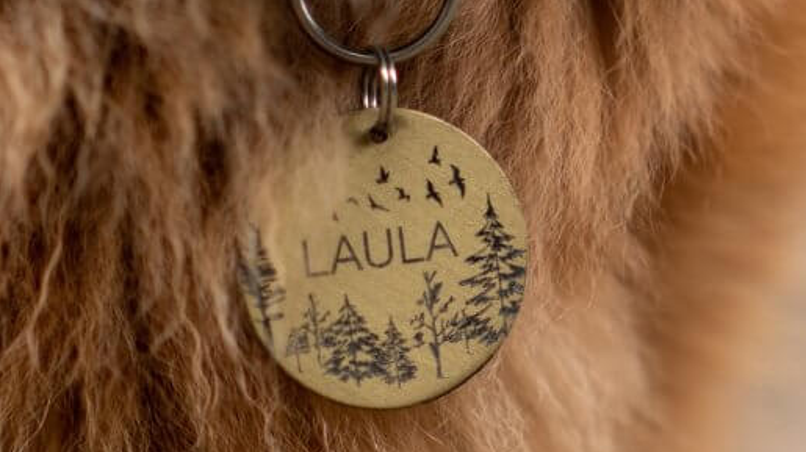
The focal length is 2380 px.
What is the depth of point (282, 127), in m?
0.25
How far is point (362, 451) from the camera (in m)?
0.26
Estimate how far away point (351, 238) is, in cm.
25.1
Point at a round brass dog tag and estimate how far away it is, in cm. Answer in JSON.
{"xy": [388, 265], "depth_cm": 25.2}
